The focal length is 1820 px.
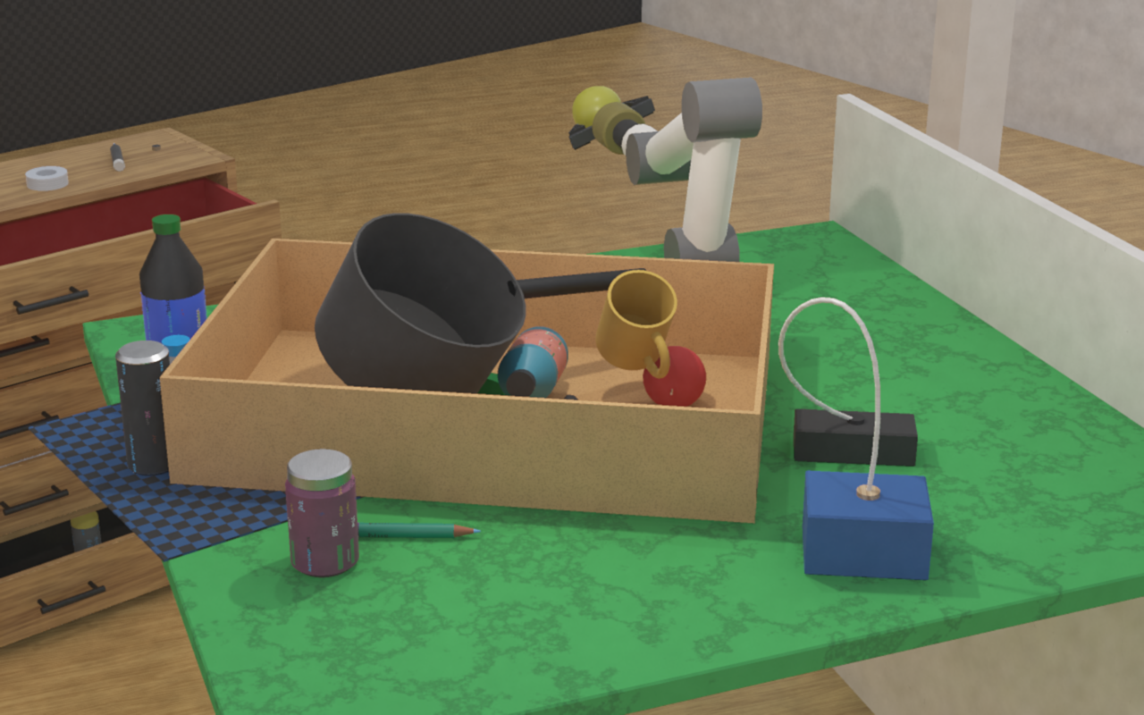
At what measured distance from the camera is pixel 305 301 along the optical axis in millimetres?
2211

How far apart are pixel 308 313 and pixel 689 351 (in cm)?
49.6

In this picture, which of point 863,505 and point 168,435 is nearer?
point 863,505

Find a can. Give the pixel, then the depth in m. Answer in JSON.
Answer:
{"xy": [143, 405], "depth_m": 1.854}

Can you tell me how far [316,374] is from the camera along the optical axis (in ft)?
6.939

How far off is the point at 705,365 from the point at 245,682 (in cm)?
77.6

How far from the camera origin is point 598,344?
1.994 meters

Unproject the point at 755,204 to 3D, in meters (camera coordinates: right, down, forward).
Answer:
(0.482, -0.402, 4.778)

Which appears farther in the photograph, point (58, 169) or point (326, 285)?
point (58, 169)

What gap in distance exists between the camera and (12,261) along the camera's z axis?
2.815 m

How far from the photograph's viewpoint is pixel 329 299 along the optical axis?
192.7cm

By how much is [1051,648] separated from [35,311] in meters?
1.475

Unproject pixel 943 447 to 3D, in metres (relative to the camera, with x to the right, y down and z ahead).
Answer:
(0.400, 0.097, 1.962)

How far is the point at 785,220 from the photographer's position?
4.667 meters

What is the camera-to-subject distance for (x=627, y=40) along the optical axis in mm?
6314

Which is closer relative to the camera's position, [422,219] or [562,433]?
[562,433]

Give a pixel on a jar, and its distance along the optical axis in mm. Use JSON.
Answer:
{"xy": [322, 513], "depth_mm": 1679}

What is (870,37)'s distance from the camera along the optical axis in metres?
5.731

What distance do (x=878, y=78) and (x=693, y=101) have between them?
3.814 m
